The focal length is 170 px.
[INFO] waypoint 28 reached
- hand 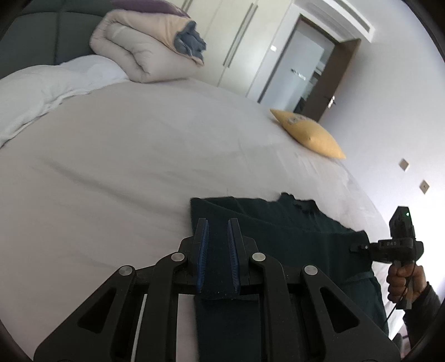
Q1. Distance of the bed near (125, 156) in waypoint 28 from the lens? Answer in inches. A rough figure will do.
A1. 11

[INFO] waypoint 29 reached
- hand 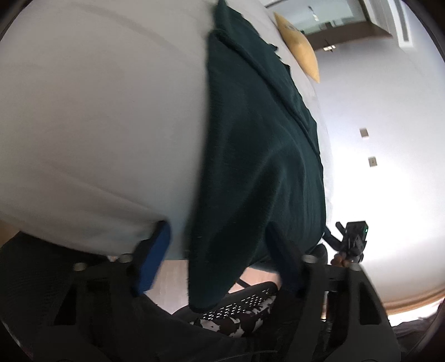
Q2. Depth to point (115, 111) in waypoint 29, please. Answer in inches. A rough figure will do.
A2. 3

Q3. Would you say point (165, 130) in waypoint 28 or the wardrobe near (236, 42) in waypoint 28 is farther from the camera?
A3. wardrobe near (236, 42) in waypoint 28

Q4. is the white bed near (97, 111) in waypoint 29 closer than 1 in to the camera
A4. No.

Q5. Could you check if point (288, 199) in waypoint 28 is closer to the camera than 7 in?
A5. No.

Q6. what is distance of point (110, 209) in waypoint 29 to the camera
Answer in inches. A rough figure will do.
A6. 3

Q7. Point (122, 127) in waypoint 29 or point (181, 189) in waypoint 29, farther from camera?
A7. point (181, 189) in waypoint 29

